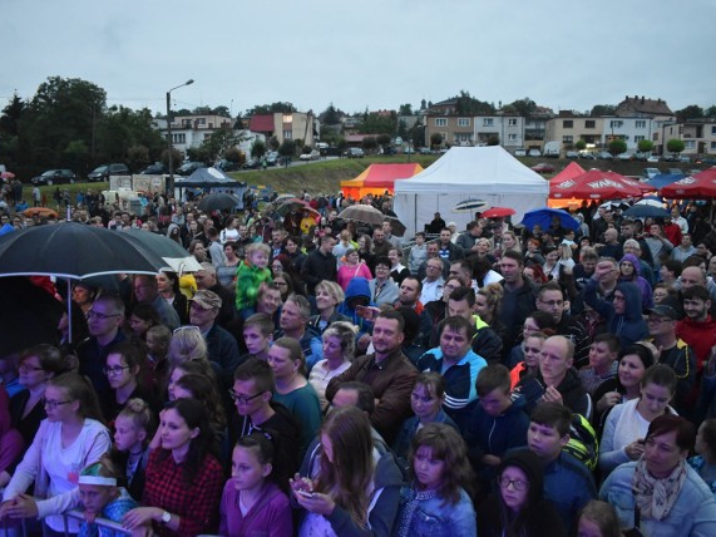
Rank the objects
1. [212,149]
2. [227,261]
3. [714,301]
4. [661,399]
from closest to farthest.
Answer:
[661,399] → [714,301] → [227,261] → [212,149]

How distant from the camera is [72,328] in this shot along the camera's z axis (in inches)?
198

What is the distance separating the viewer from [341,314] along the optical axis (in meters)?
6.34

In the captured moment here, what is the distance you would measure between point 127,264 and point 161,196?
92.9 feet

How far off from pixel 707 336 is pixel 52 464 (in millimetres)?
5222

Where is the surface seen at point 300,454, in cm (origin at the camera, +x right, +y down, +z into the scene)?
(-32, 104, 360)

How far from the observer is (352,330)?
15.7 feet

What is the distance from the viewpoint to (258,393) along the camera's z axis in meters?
3.51

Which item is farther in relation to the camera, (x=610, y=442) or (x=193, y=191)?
(x=193, y=191)

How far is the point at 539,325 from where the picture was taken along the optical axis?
517 centimetres

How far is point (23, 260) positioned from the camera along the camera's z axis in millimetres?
4095

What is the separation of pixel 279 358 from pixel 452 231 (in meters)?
8.50

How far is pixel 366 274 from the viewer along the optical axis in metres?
8.71

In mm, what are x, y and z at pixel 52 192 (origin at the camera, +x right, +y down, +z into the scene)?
(-19288, -4783, 40634)

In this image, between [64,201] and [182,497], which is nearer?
[182,497]

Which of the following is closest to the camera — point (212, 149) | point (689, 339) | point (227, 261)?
point (689, 339)

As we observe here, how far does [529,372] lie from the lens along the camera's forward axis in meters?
4.66

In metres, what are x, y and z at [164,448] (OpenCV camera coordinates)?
(-1.03, 0.96, 3.43)

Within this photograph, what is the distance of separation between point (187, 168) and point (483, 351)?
46.8m

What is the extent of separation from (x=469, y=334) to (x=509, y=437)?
816 mm

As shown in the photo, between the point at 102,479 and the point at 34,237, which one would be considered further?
the point at 34,237

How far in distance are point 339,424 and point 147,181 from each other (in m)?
37.1

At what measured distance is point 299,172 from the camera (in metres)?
58.7
